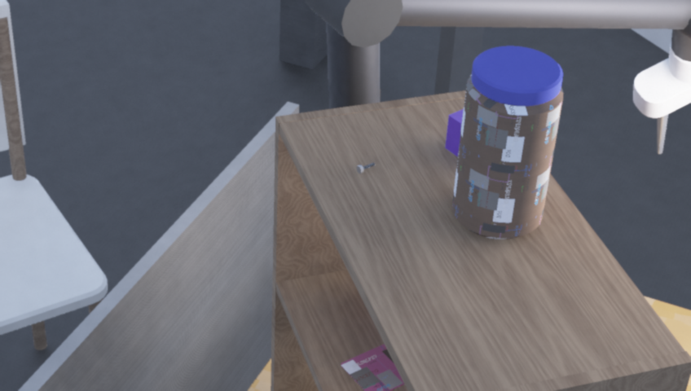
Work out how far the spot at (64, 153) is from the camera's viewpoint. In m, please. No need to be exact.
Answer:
It's roughly 3.5 metres from the lens.
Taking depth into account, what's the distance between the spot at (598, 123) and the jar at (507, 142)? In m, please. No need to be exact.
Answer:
~2.8 metres
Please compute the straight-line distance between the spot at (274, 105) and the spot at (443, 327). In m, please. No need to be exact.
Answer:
My estimate is 2.8 metres.
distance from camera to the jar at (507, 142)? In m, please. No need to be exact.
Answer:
Estimated at 1.0 metres.
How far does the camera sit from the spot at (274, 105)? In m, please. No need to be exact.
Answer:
Roughly 3.7 metres from the viewpoint.
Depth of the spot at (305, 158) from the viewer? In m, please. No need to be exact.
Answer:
It's roughly 1.2 metres from the lens.
